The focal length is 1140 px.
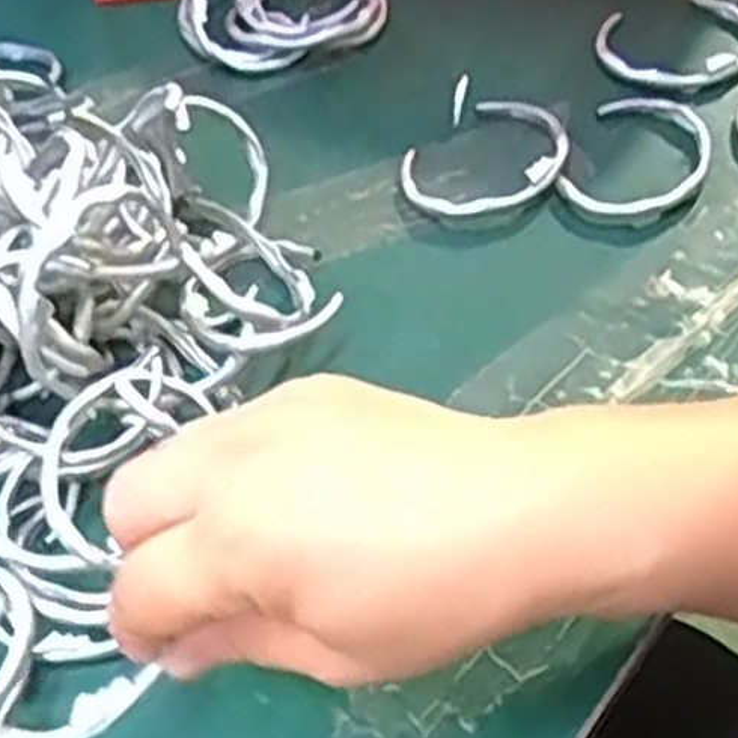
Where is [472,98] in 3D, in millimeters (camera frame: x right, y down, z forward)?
(42, -111, 466)

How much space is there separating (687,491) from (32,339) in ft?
0.625

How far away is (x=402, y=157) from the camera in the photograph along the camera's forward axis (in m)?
0.451

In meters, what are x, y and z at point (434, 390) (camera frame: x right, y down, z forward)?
(0.023, 0.008, 0.388)

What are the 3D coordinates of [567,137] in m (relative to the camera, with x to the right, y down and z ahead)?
(0.077, -0.089, 0.439)

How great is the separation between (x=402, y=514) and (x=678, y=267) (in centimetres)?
20.1

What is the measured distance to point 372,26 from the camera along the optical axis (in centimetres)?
49.3

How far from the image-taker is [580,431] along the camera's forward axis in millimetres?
282

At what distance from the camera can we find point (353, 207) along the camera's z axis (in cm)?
44.1

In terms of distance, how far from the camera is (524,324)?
39.4 centimetres

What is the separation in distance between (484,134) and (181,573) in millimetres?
256

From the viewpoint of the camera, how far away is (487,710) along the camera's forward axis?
1.042ft

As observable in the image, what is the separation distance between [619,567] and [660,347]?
0.149 meters

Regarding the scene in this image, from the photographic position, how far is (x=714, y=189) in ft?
1.409

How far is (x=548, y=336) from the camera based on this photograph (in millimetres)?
392

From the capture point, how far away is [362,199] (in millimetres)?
442
